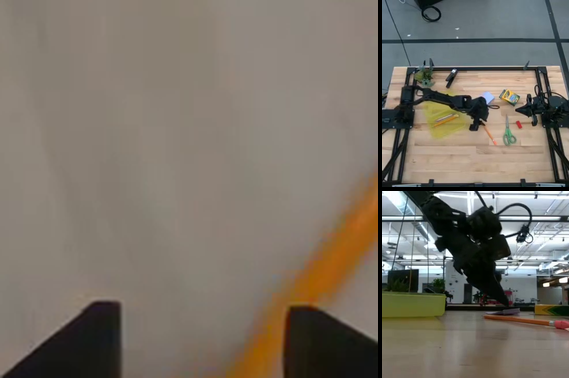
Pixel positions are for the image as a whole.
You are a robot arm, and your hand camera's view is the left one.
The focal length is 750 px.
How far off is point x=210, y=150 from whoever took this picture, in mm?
around 155 mm
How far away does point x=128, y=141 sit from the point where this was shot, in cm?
around 15.2 cm
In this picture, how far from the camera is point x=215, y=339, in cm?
around 14.1 cm
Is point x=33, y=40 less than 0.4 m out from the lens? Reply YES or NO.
YES
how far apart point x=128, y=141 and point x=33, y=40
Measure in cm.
around 3.0 cm
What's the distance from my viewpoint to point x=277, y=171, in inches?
around 6.1 in
